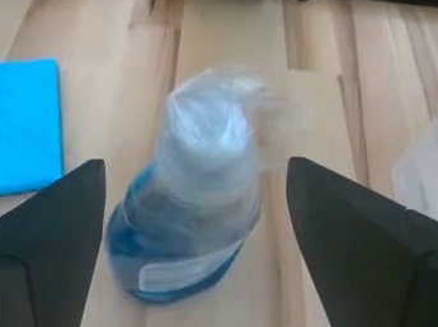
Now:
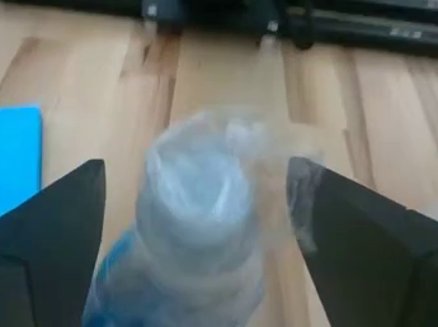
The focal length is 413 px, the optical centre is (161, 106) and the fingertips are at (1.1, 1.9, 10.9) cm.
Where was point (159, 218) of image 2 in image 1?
[176, 149]
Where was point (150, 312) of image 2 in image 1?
[170, 224]
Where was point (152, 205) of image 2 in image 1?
[171, 140]
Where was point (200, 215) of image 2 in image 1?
[209, 147]
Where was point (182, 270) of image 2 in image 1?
[194, 190]
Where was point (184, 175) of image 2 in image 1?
[197, 117]
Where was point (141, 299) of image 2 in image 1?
[162, 214]
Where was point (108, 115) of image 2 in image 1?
[119, 65]
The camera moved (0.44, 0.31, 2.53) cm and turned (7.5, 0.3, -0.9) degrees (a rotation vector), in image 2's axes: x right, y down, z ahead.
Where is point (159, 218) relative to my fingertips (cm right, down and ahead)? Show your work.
Match in image 1: (176, 149)
Lens distortion: small, but there's too little parallax to triangulate reliably
Depth: about 9.2 cm
Right of the camera = (x - centre x) * depth / focal length = (159 - 161) * 9.2 / 413 = 0.0 cm
Down from the camera = (y - centre y) * depth / focal length = (218 - 106) * 9.2 / 413 = 2.5 cm
From the fingertips = (right, down, depth) - fingertips = (0.0, 2.5, 9.2) - (1.1, 1.9, 10.9) = (-1.1, 0.6, -1.7) cm
If I closed now, would that point be between the fingertips? yes
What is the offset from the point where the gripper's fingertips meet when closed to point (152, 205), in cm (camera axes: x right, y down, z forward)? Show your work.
Match in image 1: (171, 140)
Lens distortion: small
Corrected for the turn = (171, 140) rotated by (-7.5, -0.3, 0.9) degrees = (168, 195)
Parallax in x = 168 - 152 = 16 px
Pixels from centre = 168 - 161 = 7 px
Depth = (focal length * move right - pixels from centre * move ahead) / parallax = (413 * 0.44 - 7 * 2.53) / 16 = (181.72 - 17.71) / 16 = 164.01 / 16 = 10.3 cm
Right of the camera = (x - centre x) * depth / focal length = (152 - 161) * 10.3 / 413 = -0.2 cm
Down from the camera = (y - centre y) * depth / focal length = (205 - 106) * 10.3 / 413 = 2.5 cm
From the fingertips = (right, down, depth) - fingertips = (-0.2, 2.5, 10.3) - (1.1, 1.9, 10.9) = (-1.3, 0.6, -0.6) cm
If I closed now, would that point be between the fingertips? yes
